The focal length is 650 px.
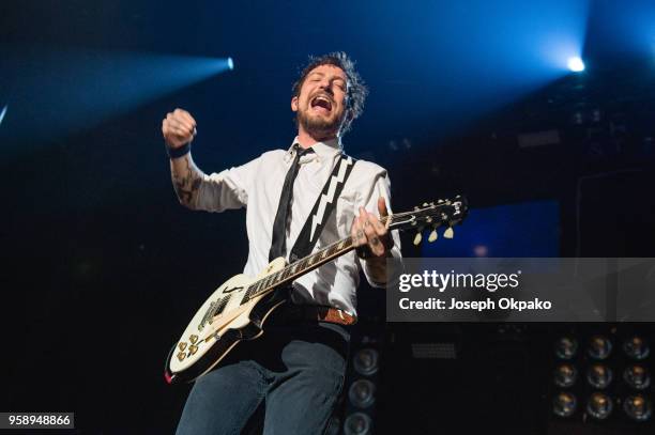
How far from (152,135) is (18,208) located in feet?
4.46

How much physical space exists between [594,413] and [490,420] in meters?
0.72

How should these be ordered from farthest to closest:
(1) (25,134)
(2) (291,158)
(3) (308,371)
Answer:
1. (1) (25,134)
2. (2) (291,158)
3. (3) (308,371)

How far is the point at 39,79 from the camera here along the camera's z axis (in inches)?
226

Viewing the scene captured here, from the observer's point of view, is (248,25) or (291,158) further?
(248,25)

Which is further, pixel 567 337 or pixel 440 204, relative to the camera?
pixel 567 337

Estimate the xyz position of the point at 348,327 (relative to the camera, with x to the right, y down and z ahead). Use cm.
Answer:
(8, 41, 245)

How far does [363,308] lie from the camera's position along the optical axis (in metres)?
5.83

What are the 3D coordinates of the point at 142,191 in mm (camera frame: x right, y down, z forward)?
(-1739, -242, 6148)

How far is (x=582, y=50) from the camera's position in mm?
5410

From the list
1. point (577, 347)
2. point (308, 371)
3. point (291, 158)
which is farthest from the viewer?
point (577, 347)

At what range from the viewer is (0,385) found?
210 inches

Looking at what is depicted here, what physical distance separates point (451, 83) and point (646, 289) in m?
2.34

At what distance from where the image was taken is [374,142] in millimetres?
6312

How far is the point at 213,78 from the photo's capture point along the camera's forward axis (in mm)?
5832

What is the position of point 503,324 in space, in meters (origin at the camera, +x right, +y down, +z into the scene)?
(1.29, 0.79, 4.79)

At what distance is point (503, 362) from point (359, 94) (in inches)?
88.0

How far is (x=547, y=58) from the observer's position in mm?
5500

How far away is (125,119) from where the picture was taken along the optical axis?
596cm

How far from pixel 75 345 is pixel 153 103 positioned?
2224 mm

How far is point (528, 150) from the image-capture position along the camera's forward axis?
6.10 meters

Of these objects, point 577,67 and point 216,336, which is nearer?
point 216,336

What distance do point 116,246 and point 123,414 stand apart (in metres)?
1.53
